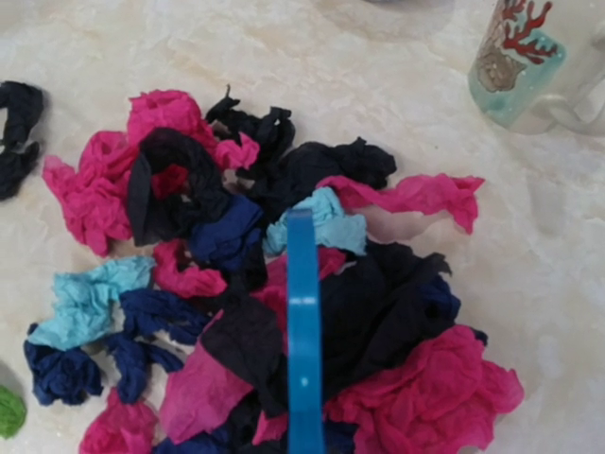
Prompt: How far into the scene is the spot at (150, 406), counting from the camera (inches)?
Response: Estimated at 9.6 inches.

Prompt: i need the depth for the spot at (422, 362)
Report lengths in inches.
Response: Depth: 8.3 inches.

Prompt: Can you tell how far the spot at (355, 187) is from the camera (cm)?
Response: Roughly 27.0 centimetres from the viewpoint.

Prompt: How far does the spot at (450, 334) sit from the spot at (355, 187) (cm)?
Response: The distance is about 9.7 centimetres.

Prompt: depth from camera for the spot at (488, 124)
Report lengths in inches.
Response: Roughly 12.5 inches from the viewpoint.

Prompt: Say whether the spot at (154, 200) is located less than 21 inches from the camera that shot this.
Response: Yep.

